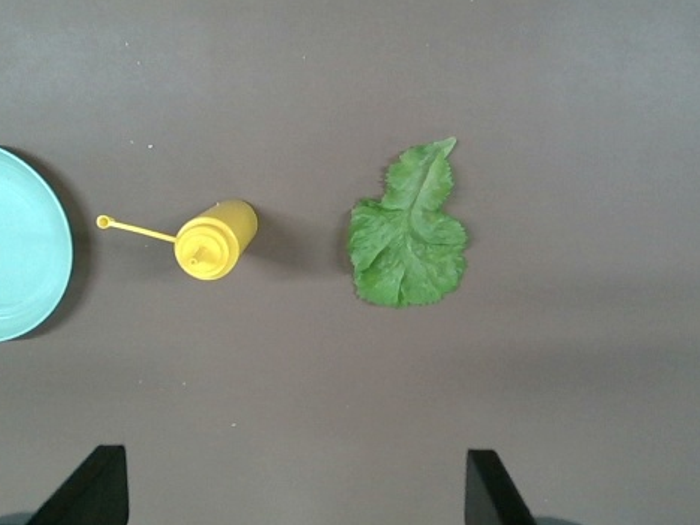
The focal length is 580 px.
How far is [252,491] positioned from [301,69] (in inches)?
17.24

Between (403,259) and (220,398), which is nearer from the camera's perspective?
(403,259)

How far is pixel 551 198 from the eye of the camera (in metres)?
0.557

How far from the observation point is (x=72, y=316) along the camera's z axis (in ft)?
1.911

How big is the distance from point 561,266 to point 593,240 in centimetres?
3.9

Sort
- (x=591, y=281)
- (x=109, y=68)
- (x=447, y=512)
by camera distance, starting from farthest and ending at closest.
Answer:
(x=447, y=512) → (x=591, y=281) → (x=109, y=68)

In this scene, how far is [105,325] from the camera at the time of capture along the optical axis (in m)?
0.584

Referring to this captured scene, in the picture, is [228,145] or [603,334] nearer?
[228,145]

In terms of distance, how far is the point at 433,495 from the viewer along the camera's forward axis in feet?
2.036

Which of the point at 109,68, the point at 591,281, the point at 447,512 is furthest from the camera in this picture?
the point at 447,512

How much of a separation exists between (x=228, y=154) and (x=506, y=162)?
0.265 m

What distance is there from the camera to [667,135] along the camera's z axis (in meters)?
0.544

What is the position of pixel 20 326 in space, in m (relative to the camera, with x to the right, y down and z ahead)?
(-0.326, 0.063, 0.564)

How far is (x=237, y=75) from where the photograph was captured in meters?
0.535

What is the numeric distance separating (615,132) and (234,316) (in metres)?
0.408

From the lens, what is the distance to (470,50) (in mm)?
530

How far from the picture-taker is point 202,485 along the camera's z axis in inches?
24.42

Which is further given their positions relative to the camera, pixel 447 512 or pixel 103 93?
pixel 447 512

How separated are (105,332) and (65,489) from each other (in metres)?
0.498

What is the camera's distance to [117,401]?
1.973 feet

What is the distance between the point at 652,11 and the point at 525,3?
0.380 feet

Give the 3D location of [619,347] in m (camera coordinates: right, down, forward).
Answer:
(0.272, 0.086, 0.586)

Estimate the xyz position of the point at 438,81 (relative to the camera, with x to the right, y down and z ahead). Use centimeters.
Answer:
(8.2, -16.8, 53.5)
